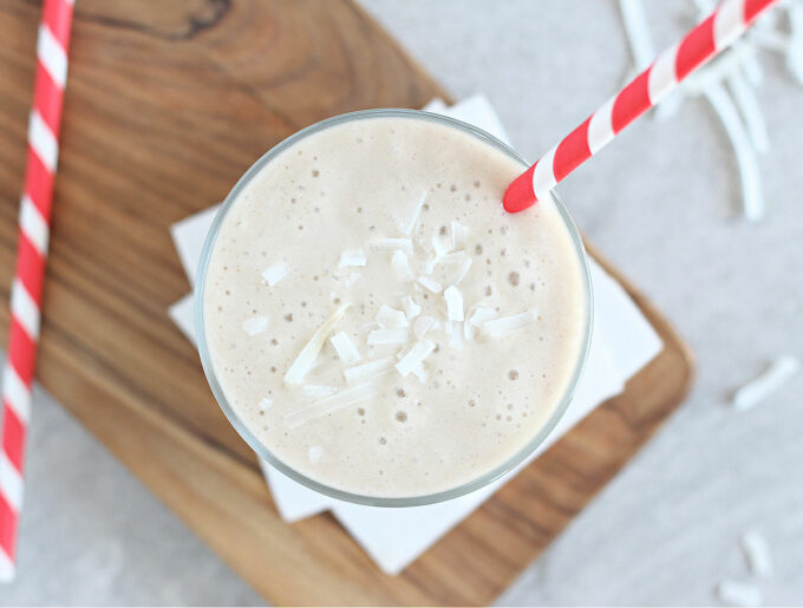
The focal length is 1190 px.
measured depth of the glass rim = 233 mm.
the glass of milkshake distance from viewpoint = 230 mm.
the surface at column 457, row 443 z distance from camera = 234 mm.
